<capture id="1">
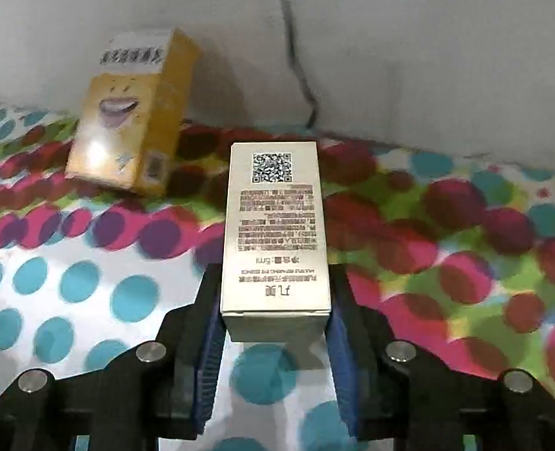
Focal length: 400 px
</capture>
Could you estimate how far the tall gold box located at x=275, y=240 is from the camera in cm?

10.9 centimetres

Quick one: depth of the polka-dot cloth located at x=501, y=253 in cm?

15.3 centimetres

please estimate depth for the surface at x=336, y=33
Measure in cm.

16.9 centimetres

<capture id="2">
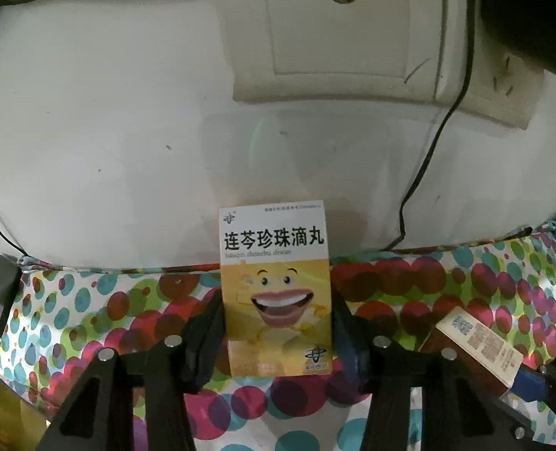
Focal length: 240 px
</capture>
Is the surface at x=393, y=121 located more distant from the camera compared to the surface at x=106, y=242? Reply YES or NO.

NO

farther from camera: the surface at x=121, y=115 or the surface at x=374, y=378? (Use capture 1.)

The surface at x=121, y=115

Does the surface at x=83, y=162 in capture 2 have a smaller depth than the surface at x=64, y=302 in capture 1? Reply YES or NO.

YES

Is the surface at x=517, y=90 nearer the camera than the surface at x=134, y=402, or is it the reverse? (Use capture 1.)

The surface at x=134, y=402

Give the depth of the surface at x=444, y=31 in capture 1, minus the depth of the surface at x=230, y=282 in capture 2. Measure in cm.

4.5 centimetres

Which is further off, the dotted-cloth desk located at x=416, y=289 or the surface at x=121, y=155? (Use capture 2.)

The dotted-cloth desk located at x=416, y=289

